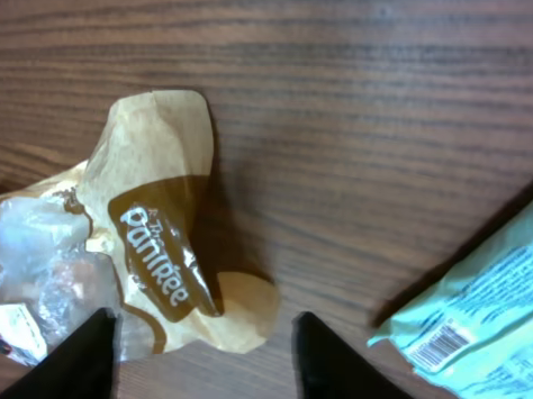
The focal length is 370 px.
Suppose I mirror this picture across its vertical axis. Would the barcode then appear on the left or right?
left
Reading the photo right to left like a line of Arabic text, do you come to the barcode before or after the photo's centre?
before
